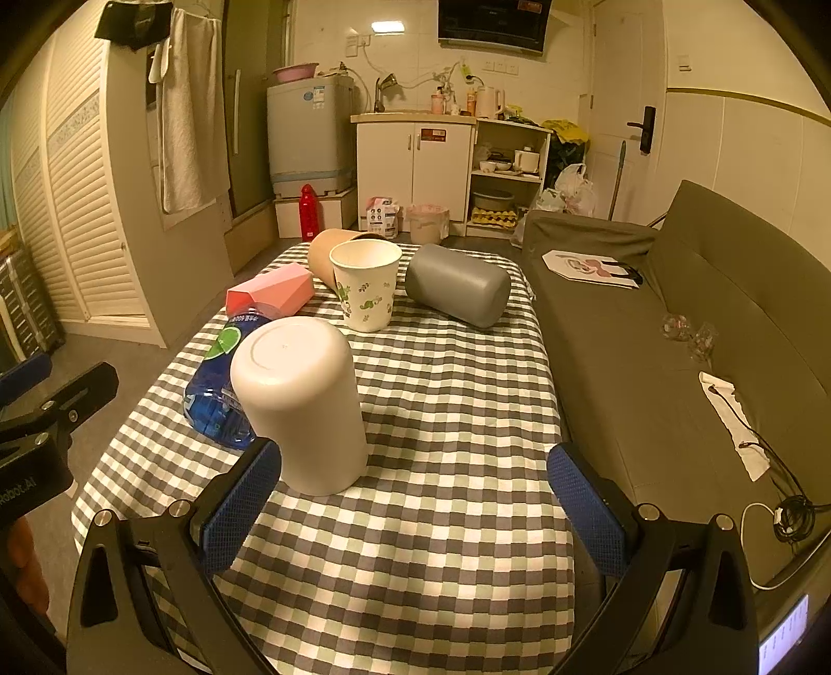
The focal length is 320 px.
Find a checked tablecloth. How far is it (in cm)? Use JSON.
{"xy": [441, 468], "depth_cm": 21.6}
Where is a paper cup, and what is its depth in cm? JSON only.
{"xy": [366, 288], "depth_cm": 30.0}
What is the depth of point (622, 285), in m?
0.91
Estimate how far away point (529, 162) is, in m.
1.79
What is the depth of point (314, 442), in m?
0.16
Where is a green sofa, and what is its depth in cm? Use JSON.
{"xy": [636, 363], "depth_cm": 62.7}
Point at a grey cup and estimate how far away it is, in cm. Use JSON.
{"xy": [457, 291], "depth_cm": 33.0}
